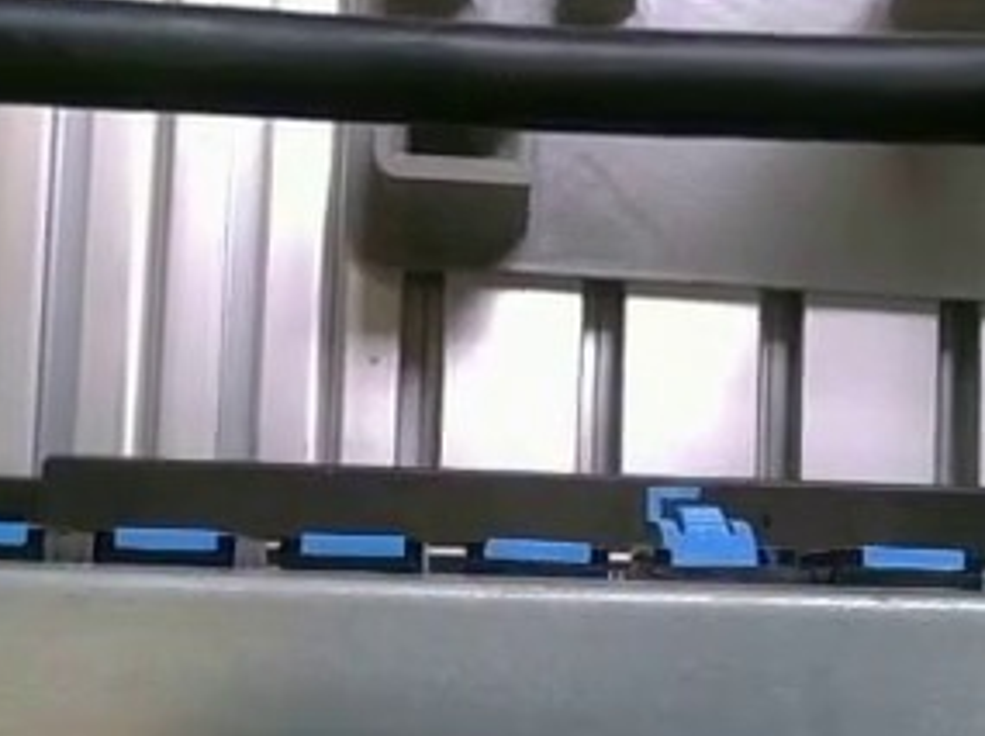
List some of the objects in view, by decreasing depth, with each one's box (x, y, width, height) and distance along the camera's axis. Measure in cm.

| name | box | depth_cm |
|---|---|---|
| blue plastic clip | [646, 487, 118, 83] | 15.8 |
| blue plastic clip | [111, 525, 117, 31] | 14.7 |
| blue plastic clip | [857, 546, 118, 31] | 14.7 |
| blue plastic clip | [273, 532, 149, 42] | 14.6 |

